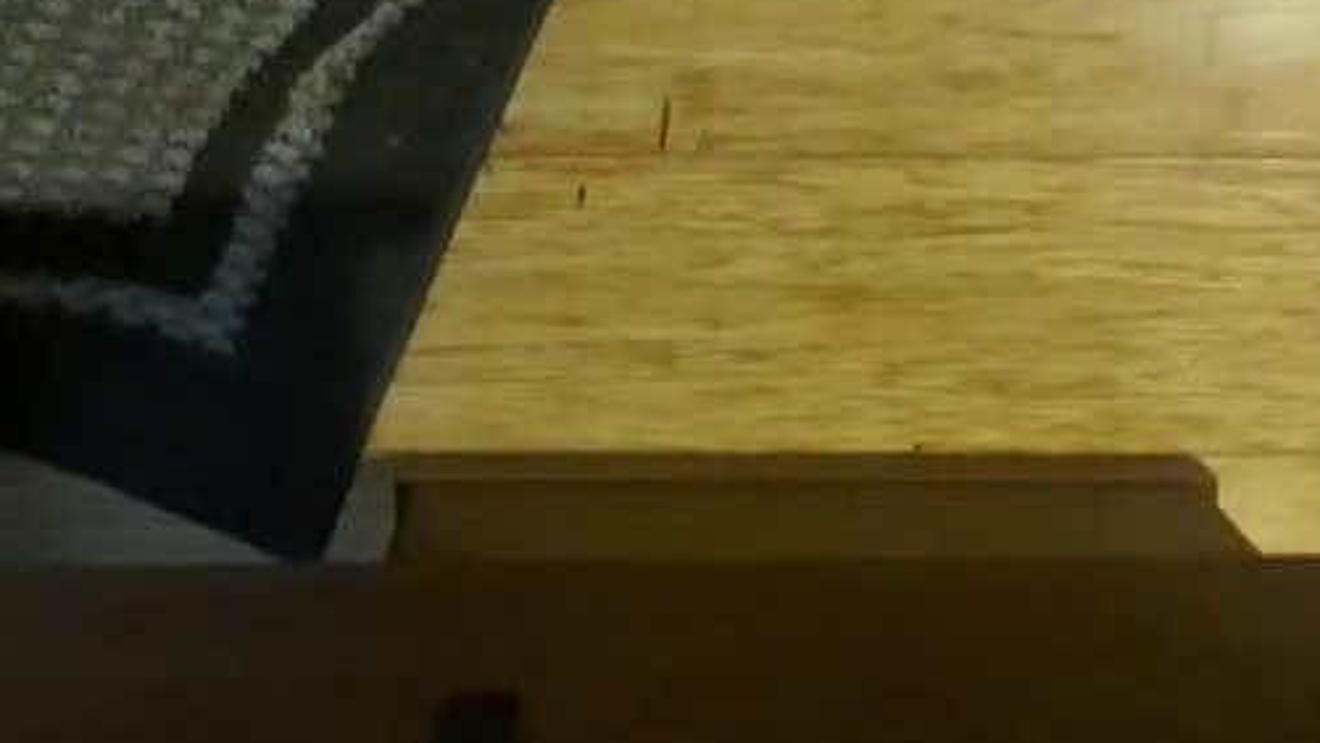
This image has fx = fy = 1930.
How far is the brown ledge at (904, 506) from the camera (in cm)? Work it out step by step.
Physical span ≈ 35.2 cm
Edge pixels: (396, 509), (1220, 505)
Apparent span = √((1220 − 396)² + (509 − 505)²) = 824 px
Distance = focal length × physical span ÷ apparent span = 1930 × 35.2 ÷ 824 = 82.4 cm
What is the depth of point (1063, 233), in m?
0.847
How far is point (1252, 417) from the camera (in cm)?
87.6
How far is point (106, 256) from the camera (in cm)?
82.1
